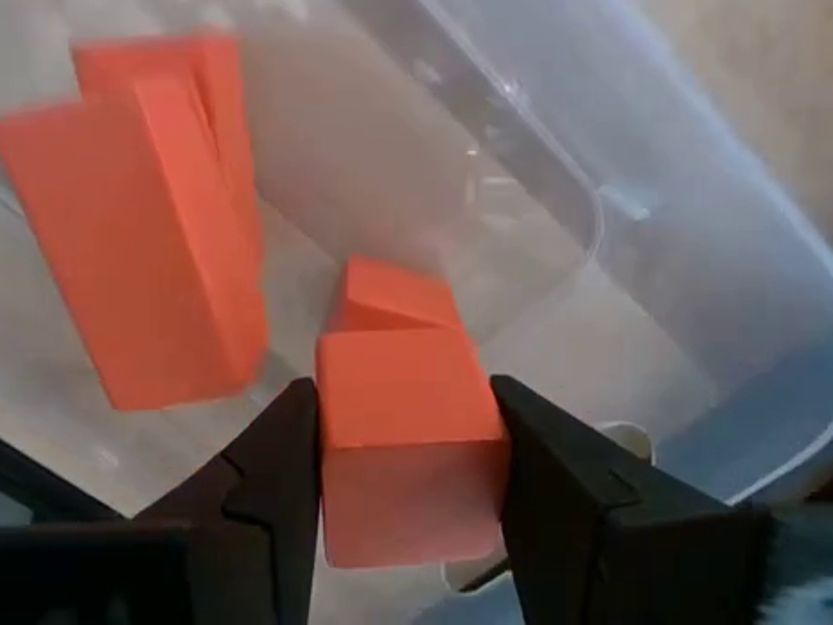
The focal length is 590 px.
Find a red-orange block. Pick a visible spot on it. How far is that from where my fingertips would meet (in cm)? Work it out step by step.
Where the fingertips would meet: pixel (404, 402), depth ≈ 10.9 cm
Red-orange block: pixel (106, 157), depth ≈ 9.8 cm
Ahead = object depth - fingertip depth = 9.8 - 10.9 = -1.1 cm
Right of the fingertips ≈ -5.1 cm
Down from the fingertips ≈ -4.3 cm
Distance = √(ahead² + right² + down²) = √((-1.1)² + (-5.1)² + (-4.3)²) = 6.8 cm
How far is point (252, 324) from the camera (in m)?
0.124
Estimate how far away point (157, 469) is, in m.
0.211
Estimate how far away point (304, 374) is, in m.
0.192
